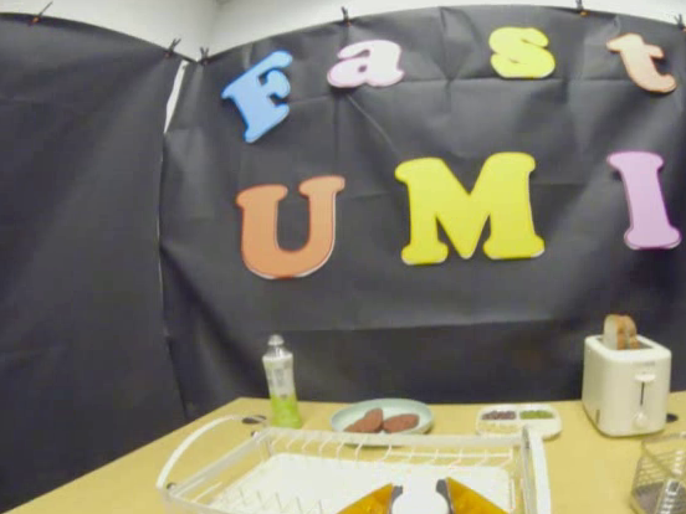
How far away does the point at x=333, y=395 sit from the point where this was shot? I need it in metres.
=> about 0.970 metres
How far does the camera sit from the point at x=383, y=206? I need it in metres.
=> about 1.015 metres
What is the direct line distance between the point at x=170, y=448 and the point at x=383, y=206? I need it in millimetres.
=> about 798 millimetres
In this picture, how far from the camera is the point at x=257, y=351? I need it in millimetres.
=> about 1041 millimetres
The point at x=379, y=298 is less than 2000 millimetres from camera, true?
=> yes
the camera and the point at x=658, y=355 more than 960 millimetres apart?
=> no
